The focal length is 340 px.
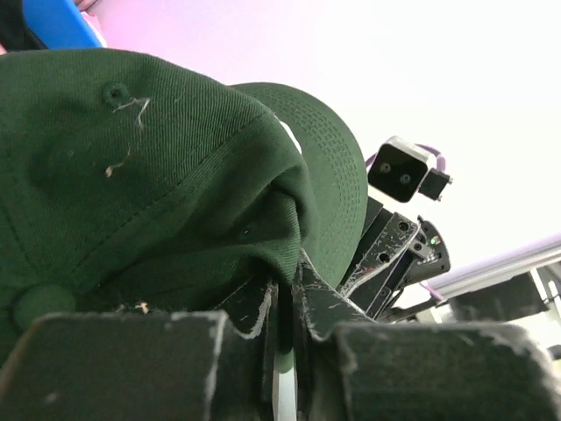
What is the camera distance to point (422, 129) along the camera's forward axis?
765 millimetres

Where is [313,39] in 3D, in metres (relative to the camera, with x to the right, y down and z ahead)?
(0.061, -0.370, 0.733)

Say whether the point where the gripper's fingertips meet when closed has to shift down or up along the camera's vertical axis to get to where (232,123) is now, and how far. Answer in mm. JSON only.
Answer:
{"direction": "up", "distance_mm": 50}

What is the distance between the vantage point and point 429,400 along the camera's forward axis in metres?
0.029

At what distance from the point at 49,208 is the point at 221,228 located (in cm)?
5.7

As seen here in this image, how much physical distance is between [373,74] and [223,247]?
726 millimetres

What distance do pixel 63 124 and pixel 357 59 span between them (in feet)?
2.389

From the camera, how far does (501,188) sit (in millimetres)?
783

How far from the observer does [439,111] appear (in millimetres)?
746

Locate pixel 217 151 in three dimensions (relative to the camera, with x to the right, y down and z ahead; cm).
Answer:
(-2.3, -2.1, 11.8)

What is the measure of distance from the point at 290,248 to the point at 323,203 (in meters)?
0.059

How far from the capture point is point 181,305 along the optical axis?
117mm

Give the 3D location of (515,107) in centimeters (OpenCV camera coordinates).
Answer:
(49.0, -22.0, 72.0)

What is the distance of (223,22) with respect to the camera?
74.8cm

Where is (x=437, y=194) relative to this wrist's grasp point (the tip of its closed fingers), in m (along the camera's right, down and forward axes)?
(0.122, -0.033, 0.125)

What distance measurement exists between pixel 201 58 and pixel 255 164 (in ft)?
2.514

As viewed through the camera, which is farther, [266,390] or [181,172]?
[181,172]

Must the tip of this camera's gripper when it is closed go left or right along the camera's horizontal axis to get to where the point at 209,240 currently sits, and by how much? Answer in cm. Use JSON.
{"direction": "left", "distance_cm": 2.8}

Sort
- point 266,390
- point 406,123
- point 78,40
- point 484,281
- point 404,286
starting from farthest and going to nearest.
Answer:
point 484,281 > point 406,123 > point 78,40 > point 404,286 > point 266,390

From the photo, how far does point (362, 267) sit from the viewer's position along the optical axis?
229 millimetres

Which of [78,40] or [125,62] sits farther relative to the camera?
[78,40]

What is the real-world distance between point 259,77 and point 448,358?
81.5 centimetres

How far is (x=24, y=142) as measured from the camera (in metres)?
0.108

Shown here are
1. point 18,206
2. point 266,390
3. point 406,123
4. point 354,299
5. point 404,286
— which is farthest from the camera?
point 406,123

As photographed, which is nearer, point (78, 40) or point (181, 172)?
point (181, 172)

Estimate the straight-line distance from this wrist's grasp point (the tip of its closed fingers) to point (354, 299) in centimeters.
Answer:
11.7

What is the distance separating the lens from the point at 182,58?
31.14 inches
